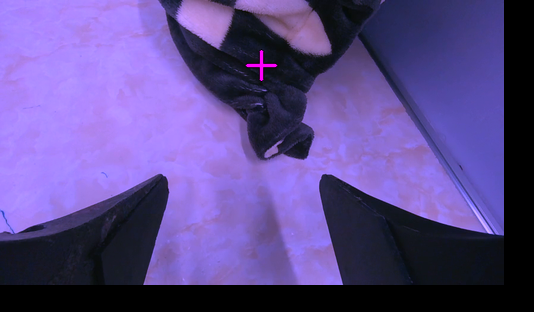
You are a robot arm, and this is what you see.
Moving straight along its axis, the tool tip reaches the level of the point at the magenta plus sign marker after 0.100m.
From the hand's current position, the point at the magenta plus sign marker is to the right.
